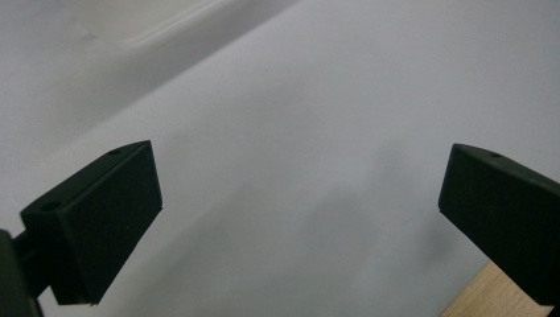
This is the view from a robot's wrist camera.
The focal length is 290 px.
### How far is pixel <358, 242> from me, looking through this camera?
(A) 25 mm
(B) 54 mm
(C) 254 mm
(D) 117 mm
D

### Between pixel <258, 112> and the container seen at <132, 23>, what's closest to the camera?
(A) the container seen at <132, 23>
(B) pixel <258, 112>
B

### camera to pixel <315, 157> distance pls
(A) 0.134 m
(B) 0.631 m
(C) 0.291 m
A

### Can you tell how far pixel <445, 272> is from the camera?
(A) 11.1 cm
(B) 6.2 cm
A

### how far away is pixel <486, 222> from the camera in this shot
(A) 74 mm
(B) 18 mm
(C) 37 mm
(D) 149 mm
A

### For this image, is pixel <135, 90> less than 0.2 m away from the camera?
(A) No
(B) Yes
B

